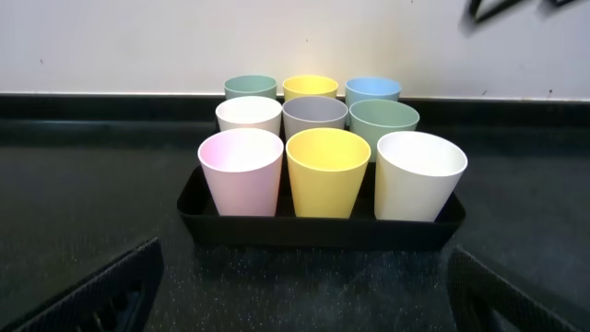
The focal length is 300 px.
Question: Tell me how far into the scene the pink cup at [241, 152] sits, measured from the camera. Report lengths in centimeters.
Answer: 30.4 cm.

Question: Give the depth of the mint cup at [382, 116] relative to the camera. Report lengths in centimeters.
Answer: 39.4 cm.

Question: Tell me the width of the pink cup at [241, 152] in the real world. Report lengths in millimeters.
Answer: 66 mm.

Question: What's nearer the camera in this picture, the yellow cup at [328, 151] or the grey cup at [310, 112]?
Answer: The yellow cup.

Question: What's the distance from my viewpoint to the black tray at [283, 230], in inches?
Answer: 10.9 in.

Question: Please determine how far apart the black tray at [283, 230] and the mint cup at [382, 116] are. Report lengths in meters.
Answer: 0.214 m.

